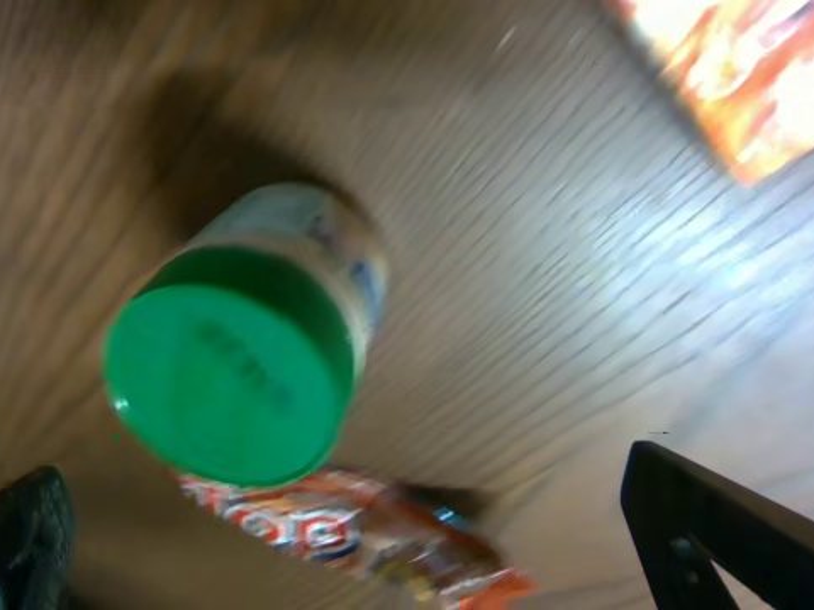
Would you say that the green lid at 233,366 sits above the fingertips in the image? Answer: Yes.
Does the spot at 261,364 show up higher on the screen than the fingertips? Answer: Yes.
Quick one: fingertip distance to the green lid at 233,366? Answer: Approximately 51 millimeters.
